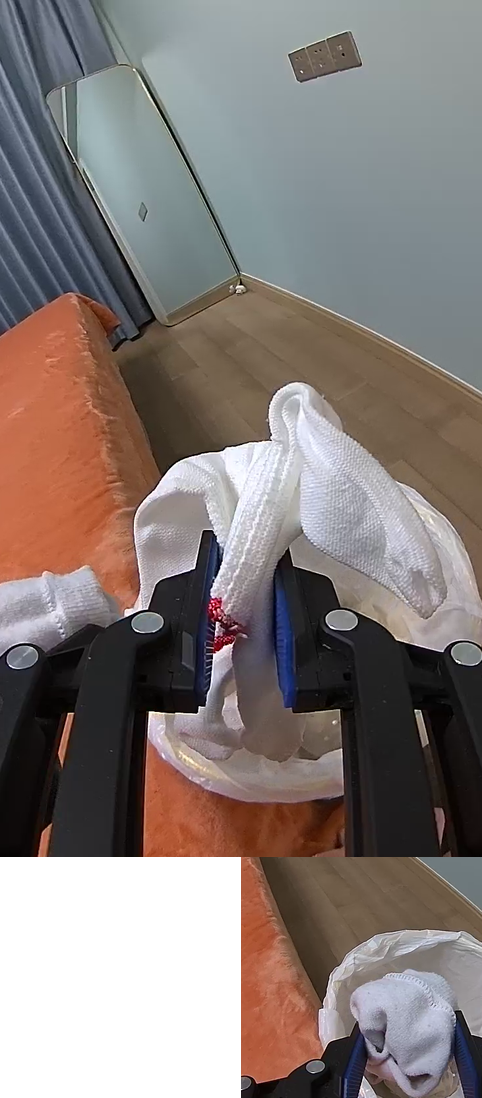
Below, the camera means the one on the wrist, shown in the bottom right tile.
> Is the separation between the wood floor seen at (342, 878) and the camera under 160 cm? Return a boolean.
true
